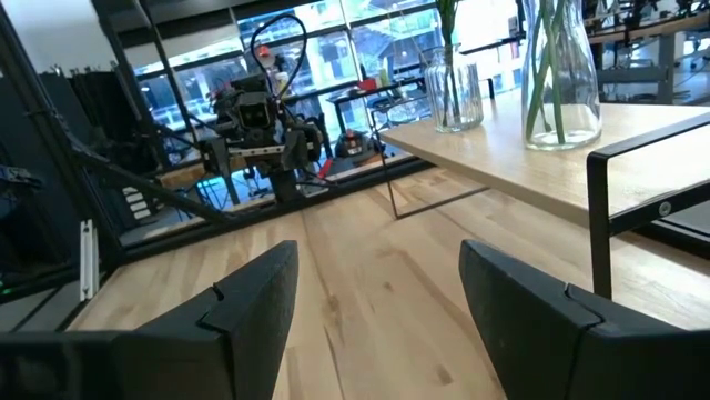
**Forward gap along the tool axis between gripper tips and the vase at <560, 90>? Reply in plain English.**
About 191 mm.

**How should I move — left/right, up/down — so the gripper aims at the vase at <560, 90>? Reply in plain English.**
148 mm to the right and 36 mm up, roughly.

